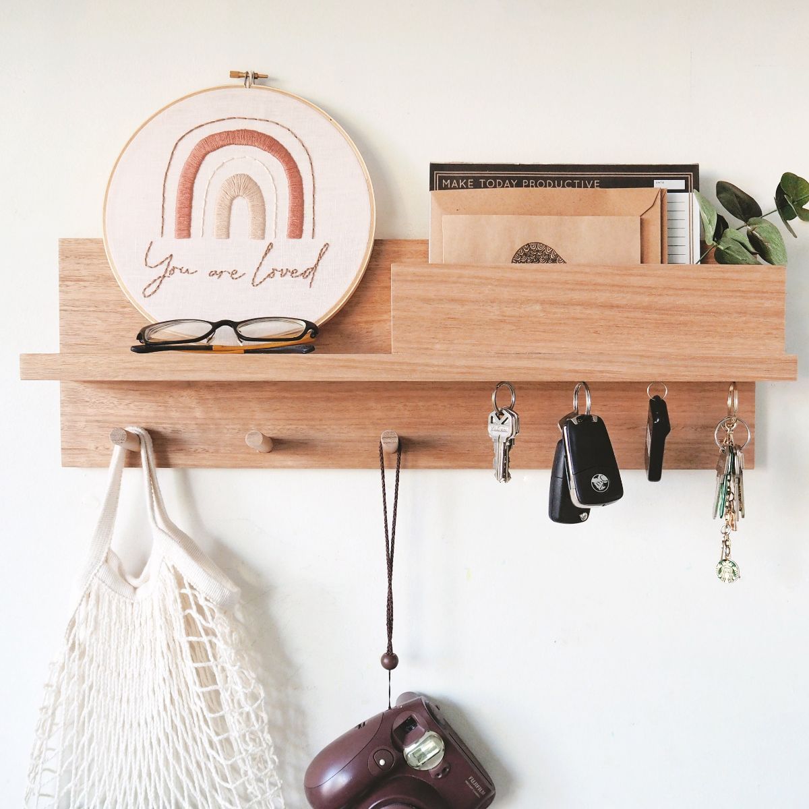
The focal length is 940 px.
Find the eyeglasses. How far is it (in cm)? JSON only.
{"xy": [243, 330], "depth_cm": 72.6}
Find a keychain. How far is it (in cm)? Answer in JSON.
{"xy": [729, 484], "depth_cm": 71.1}
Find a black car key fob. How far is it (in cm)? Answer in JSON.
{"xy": [590, 462], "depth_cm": 67.1}
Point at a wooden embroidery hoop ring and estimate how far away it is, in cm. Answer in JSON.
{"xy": [249, 90], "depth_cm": 73.9}
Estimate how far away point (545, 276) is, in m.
0.668
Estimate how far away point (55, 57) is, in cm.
75.1
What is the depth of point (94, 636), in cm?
70.5
